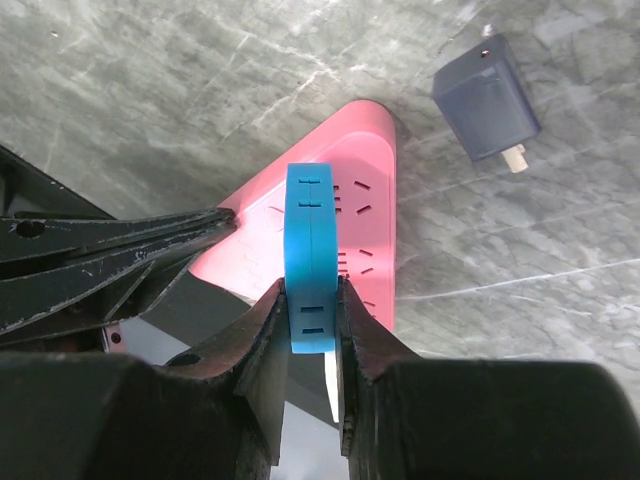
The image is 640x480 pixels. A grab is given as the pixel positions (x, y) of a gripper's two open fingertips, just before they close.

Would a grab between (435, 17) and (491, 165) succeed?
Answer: Yes

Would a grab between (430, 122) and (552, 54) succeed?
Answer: Yes

